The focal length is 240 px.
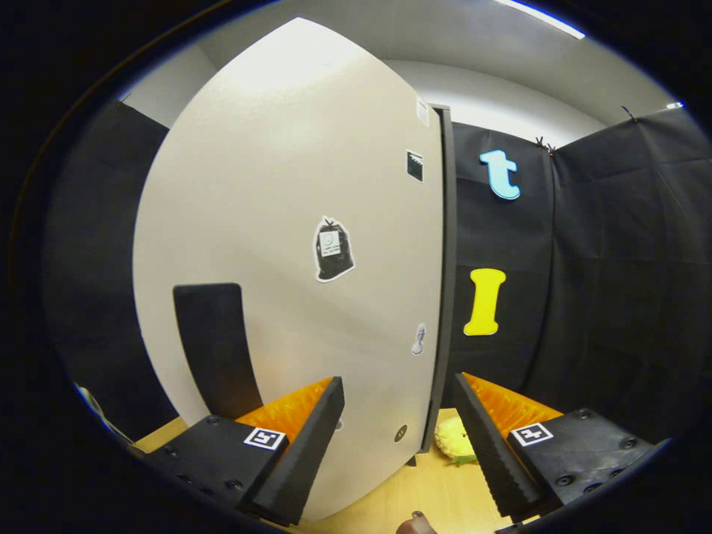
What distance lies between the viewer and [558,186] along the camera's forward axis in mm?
768

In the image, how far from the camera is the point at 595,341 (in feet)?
1.702

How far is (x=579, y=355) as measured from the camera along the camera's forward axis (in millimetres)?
576

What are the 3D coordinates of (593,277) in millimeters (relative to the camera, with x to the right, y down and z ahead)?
(871, 35, 579)

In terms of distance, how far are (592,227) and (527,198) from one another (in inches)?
12.60

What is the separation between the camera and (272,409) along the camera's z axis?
3.83 inches

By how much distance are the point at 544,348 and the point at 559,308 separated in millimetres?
223

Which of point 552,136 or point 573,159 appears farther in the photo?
point 552,136

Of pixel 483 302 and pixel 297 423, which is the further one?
pixel 483 302

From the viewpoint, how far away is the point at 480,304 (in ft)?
2.744

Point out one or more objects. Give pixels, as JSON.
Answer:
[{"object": "shoe cabinet door", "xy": [275, 222]}, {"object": "black bag sticker", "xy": [334, 250]}, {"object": "table", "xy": [431, 489]}, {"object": "dark handle", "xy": [216, 348]}]

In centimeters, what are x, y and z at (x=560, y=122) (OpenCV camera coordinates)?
(112.5, -103.7, 77.8)

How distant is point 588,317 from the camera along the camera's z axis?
578mm

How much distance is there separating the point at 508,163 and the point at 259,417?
45.64 inches

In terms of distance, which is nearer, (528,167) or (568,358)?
(568,358)

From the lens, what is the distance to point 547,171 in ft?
2.605

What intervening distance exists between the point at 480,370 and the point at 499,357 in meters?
0.107

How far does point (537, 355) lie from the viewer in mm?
792
